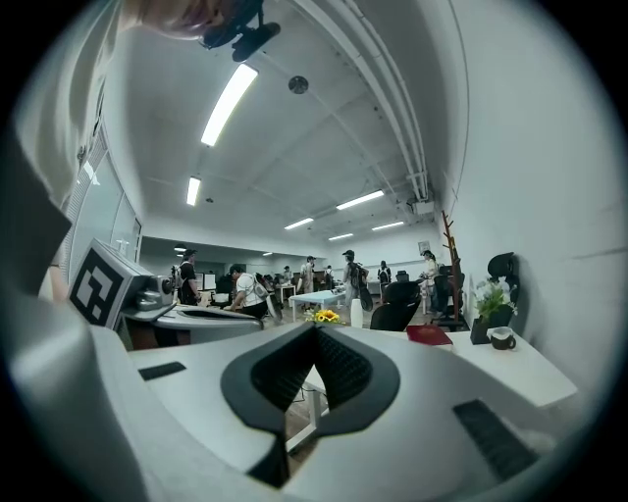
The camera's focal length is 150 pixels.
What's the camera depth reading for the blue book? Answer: No blue book in view
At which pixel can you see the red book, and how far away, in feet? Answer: (x=428, y=333), 1.8ft
